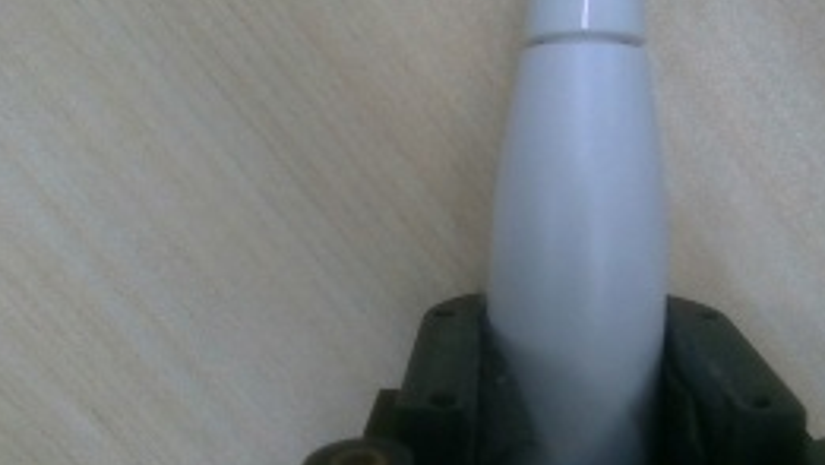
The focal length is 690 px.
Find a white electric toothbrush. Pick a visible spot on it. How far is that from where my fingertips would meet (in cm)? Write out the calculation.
Where the fingertips would meet: at (558, 343), depth ≈ 11.2 cm
White electric toothbrush: at (580, 241), depth ≈ 8.0 cm
Forward = object depth - fingertip depth = 8.0 - 11.2 = -3.2 cm
Right of the fingertips ≈ 0.0 cm
Down from the fingertips ≈ -1.4 cm
Distance = √(forward² + right² + down²) = √((-3.2)² + 0.0² + (-1.4)²) = 3.5 cm
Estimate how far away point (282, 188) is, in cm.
11.0
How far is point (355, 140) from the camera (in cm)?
10.8
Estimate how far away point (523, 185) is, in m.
0.082
